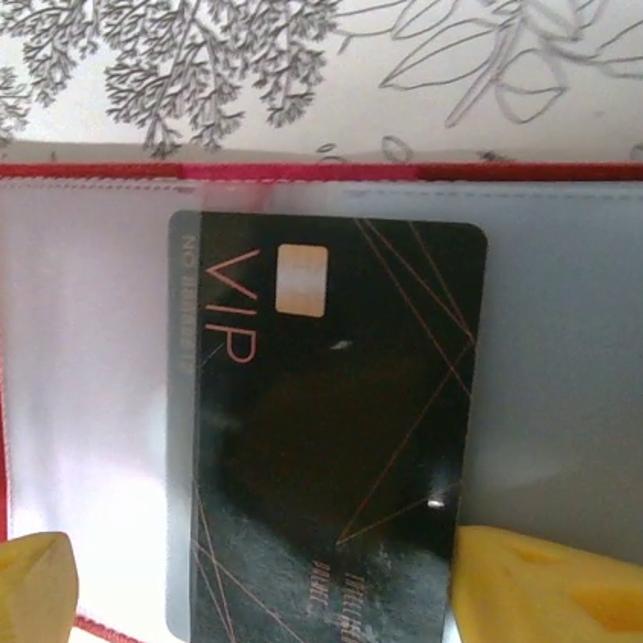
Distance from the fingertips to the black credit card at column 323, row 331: 3.7 cm.
